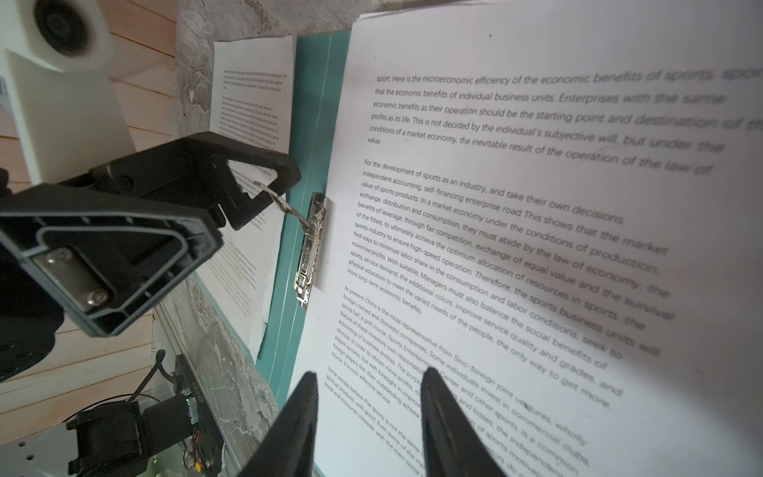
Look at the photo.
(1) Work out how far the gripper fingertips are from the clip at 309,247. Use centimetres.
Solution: 13.0 cm, roughly.
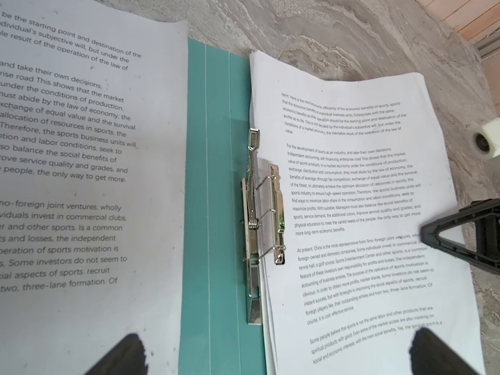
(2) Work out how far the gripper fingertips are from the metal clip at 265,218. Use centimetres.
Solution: 12.5 cm, roughly.
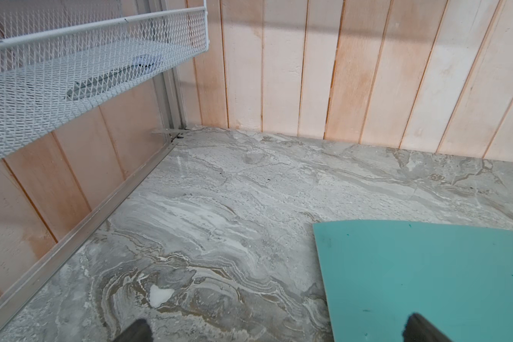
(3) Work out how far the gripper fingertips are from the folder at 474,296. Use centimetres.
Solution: 22.6 cm, roughly.
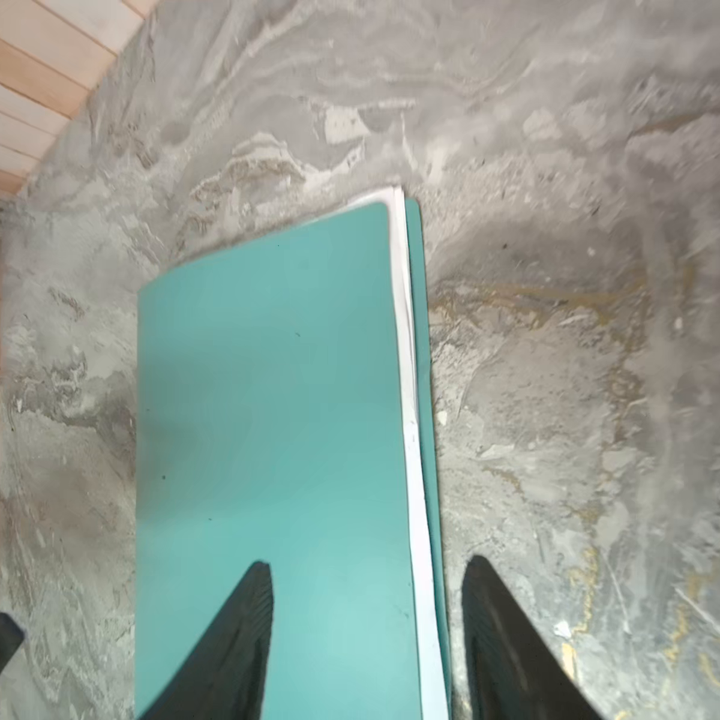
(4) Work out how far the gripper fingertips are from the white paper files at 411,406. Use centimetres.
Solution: 10.5 cm, roughly.
